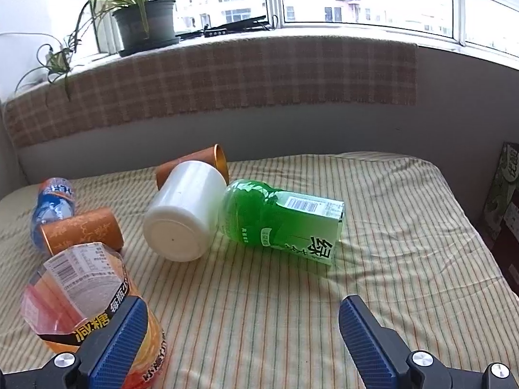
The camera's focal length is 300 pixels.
where is the orange paper cup at (x=95, y=226) relative to the white cup at (x=183, y=213) in camera left/right, up/down, forward/back terms? Use cm. Use signs: + is left and up and forward. Format: JSON
=> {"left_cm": 10.3, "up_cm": -1.3, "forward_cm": 2.1}
Quick check: is the white cup at (x=183, y=213) narrow enough for fingers that open to 13 cm? Format: JSON
=> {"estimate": true}
